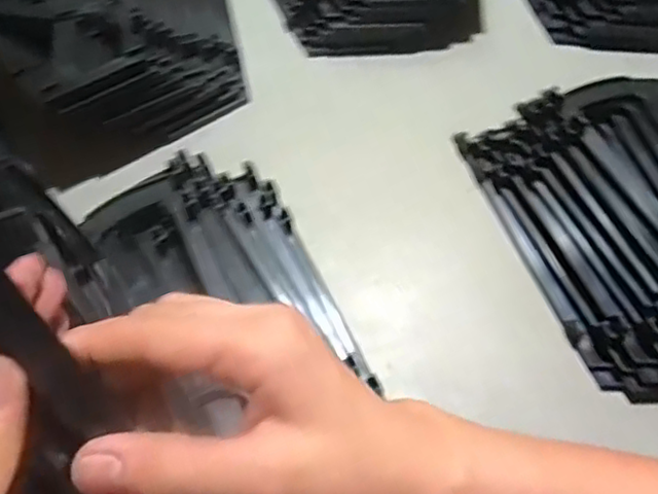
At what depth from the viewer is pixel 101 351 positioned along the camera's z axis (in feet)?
0.799

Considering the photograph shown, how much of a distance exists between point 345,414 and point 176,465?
6.0 cm

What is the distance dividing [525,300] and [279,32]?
362 millimetres

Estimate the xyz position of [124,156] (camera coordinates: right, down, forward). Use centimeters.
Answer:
(-18.8, -8.3, 60.2)

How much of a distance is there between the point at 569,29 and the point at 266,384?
59.7 centimetres

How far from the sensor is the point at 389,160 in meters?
0.629

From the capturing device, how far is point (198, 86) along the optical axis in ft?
1.972

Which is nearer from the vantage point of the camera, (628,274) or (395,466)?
(395,466)

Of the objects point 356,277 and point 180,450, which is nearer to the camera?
point 180,450

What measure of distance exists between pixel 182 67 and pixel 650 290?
1.416 ft

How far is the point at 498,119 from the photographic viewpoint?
0.621 meters

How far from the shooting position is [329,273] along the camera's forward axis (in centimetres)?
57.2

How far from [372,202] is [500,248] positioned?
0.397 feet

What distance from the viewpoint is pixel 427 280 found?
585 millimetres

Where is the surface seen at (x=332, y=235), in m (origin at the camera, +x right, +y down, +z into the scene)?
(0.003, -0.011, 0.590)

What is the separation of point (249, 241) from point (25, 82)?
229mm

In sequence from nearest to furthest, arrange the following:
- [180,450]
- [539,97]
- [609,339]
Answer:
[180,450], [609,339], [539,97]

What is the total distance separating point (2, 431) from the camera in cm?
21.3

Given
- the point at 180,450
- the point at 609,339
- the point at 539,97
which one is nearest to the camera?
the point at 180,450

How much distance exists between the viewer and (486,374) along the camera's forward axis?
0.546m

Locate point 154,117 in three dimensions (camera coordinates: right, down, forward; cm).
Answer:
(-15.9, -11.8, 59.3)

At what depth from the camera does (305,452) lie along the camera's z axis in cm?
23.4

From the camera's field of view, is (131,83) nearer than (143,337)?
No
